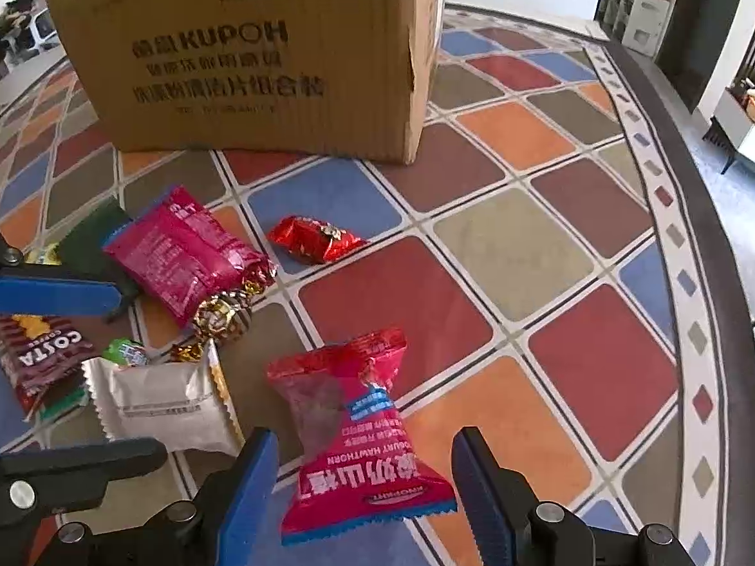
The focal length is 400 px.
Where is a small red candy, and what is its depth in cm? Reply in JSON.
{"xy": [318, 239], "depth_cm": 17.7}
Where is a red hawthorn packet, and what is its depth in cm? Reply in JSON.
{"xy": [360, 433], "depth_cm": 12.1}
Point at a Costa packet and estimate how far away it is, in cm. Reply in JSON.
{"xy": [44, 355], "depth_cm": 14.8}
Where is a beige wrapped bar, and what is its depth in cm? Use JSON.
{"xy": [160, 400], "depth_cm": 12.5}
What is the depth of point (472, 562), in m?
0.124
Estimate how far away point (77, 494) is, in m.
0.078
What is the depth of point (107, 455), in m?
0.088
